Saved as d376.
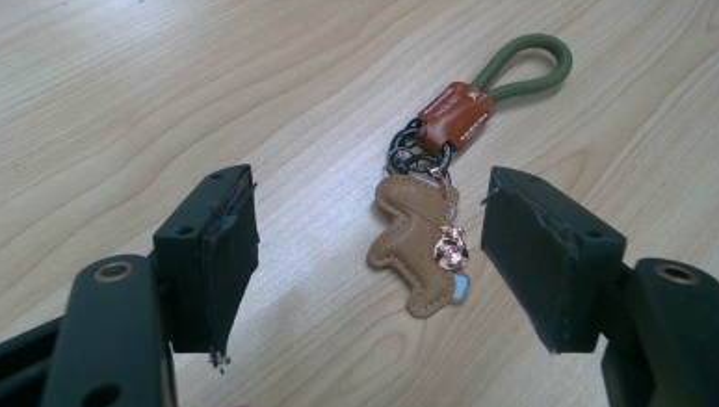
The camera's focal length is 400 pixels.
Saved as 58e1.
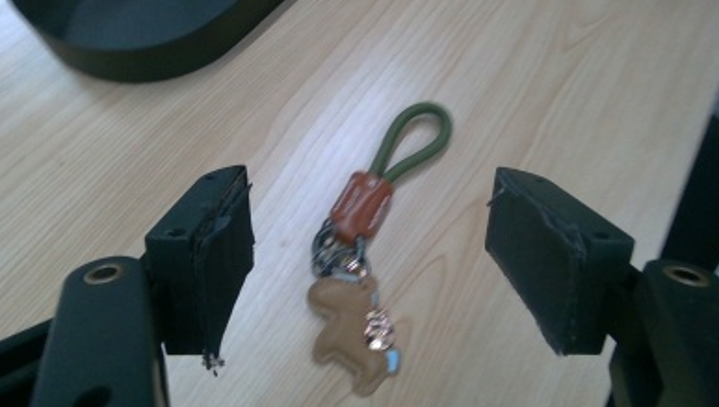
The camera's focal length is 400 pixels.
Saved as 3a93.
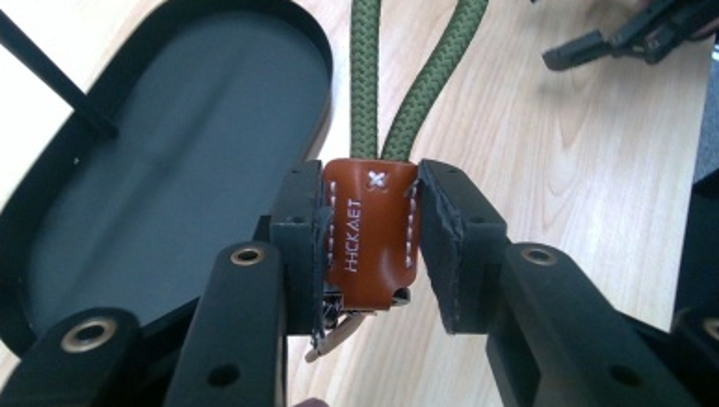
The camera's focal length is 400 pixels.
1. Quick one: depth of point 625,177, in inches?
Roughly 12.5 in from the viewpoint.
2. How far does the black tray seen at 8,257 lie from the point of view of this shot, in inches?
About 9.7 in.
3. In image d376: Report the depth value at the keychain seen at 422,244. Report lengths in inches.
About 6.4 in.
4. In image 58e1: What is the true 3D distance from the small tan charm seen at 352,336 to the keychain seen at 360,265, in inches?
1.4 in or so.
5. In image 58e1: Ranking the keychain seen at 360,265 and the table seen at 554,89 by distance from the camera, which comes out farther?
That's the table.
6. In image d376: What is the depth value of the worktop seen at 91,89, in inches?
Approximately 7.2 in.
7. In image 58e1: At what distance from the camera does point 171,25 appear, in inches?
10.6 in.
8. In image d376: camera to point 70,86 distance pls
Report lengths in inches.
It's about 7.1 in away.
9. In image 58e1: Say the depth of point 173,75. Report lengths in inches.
It's roughly 9.8 in from the lens.
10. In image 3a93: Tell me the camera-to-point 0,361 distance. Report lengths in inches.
Maybe 9.7 in.
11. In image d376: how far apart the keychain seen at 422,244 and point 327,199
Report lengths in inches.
That's roughly 1.7 in.
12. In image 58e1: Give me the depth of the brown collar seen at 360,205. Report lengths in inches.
It's 8.5 in away.
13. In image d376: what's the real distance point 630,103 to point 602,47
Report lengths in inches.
Roughly 1.6 in in a straight line.
